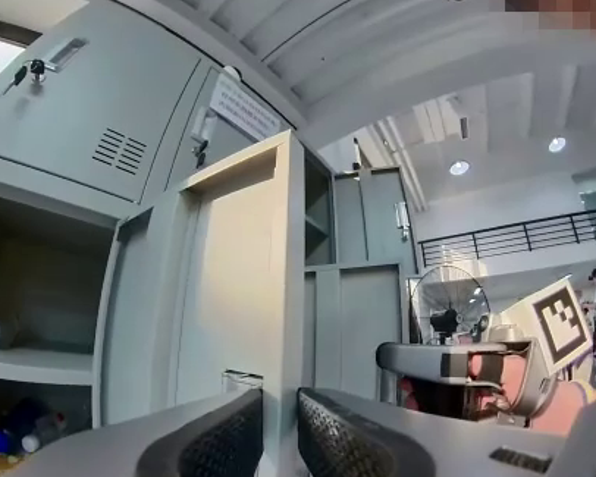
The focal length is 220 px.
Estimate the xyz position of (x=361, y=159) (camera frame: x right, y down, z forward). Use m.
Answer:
(1.316, -1.658, 4.565)

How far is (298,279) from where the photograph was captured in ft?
0.41

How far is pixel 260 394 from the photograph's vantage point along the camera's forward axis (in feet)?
0.30

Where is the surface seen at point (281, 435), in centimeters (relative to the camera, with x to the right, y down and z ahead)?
(-0.7, 9.9, 8.5)

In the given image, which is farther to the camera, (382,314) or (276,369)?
(382,314)

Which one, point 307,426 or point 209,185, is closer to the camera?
point 307,426

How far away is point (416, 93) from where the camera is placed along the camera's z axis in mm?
1297

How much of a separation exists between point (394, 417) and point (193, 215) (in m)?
0.17

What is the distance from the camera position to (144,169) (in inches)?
11.41

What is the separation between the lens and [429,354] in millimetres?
149

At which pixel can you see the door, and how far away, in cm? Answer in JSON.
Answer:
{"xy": [241, 278], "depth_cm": 13.5}

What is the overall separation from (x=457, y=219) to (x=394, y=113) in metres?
5.76

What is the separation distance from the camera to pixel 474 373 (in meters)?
0.13

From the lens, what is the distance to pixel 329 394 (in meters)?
0.09

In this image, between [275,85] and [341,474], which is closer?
[341,474]

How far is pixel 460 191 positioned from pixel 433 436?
7514 mm

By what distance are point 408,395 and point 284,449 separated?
15.5 centimetres

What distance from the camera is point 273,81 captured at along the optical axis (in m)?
1.43
